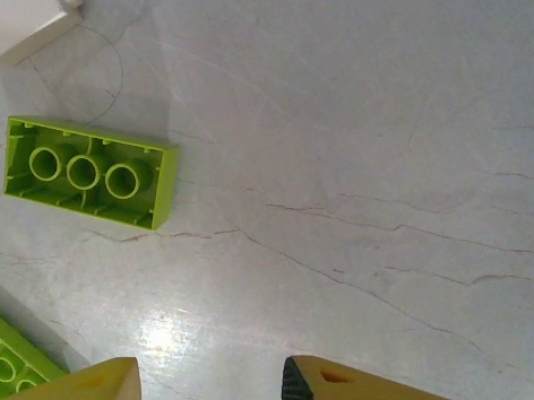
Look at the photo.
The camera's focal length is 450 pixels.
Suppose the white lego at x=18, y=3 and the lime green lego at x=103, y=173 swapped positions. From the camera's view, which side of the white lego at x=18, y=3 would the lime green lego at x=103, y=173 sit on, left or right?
left
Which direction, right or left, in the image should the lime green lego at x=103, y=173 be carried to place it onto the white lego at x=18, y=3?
left
